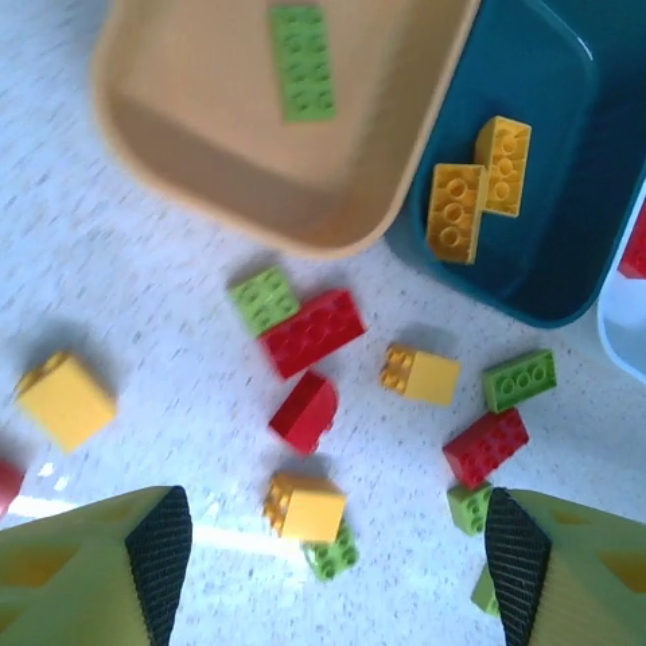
> Which way should the gripper drift, left or right, to steer clear of the yellow-orange tray at x=170, y=148? Return JSON.
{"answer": "right"}
> Suppose the yellow-orange tray at x=170, y=148 gets bumped leftward in the photo. Does that move it toward the centre? Return JSON.
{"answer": "no"}
